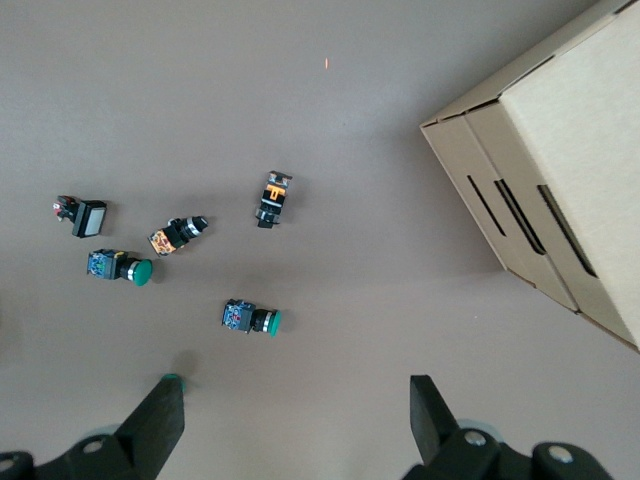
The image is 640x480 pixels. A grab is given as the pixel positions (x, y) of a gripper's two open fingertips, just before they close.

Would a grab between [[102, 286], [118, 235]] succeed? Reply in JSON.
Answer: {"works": true}

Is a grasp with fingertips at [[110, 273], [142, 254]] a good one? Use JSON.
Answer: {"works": false, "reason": "finger_hits_object"}

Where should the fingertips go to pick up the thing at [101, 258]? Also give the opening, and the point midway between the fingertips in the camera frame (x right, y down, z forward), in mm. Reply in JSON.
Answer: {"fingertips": [[122, 282], [126, 245]], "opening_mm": 56, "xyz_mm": [-284, 32, 551]}

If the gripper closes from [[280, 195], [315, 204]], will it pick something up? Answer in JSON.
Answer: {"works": false, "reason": "finger_hits_object"}

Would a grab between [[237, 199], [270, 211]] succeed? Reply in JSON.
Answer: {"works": false, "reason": "finger_hits_object"}

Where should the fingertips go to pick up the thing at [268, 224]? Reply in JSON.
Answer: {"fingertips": [[257, 195], [291, 206]]}

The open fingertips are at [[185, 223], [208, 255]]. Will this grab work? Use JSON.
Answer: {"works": false, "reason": "finger_hits_object"}

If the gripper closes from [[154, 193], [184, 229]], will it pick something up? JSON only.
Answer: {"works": false, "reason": "finger_hits_object"}

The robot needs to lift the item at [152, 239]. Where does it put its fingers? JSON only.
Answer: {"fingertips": [[169, 213], [193, 247]]}

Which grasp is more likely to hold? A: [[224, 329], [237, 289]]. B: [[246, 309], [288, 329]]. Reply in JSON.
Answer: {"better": "A", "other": "finger_hits_object"}

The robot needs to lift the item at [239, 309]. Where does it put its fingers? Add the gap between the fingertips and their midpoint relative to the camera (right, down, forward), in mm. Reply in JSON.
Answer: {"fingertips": [[243, 338], [259, 292]], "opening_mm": 76, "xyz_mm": [-104, 109, 566]}

